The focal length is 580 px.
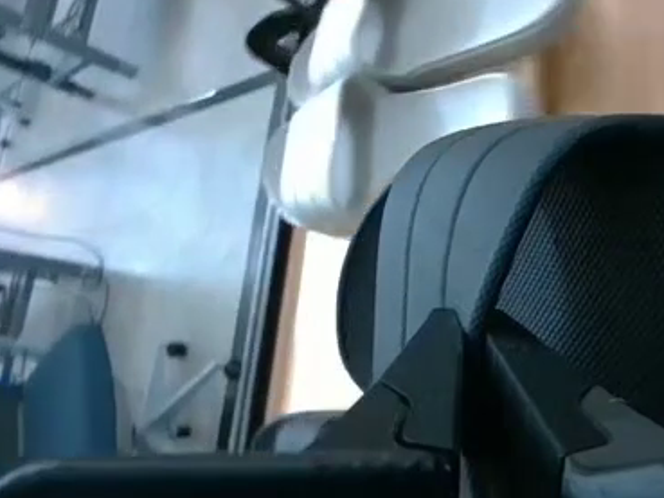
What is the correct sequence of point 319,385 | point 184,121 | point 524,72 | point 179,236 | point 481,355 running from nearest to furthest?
1. point 481,355
2. point 524,72
3. point 319,385
4. point 179,236
5. point 184,121

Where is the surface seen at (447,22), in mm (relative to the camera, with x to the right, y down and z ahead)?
(79, -156, 389)

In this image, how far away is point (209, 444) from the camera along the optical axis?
2.114 meters

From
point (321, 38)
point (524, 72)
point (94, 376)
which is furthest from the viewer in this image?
point (94, 376)

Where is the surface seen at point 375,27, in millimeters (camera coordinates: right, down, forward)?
(30, -152, 398)

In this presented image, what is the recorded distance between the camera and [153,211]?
290.0 cm

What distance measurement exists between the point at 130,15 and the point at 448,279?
405.4cm

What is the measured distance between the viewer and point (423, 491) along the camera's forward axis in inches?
1.31

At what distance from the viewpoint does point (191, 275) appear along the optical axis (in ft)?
8.187

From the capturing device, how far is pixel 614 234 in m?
0.136

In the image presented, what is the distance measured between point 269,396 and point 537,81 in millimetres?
361

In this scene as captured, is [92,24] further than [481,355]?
Yes

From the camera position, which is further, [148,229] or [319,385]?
[148,229]

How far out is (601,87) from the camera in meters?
0.368

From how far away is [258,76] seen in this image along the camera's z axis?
2.456 metres

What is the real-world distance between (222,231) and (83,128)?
1.929m

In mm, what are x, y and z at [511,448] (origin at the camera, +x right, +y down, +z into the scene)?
(23, 26, 73)

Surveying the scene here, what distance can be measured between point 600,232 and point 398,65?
29.3cm

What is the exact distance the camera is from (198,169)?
2.661 m

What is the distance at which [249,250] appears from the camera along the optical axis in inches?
87.43

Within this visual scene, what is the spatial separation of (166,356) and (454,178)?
2411 mm

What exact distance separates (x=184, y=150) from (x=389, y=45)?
8.278 ft

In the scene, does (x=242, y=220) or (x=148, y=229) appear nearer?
(x=242, y=220)
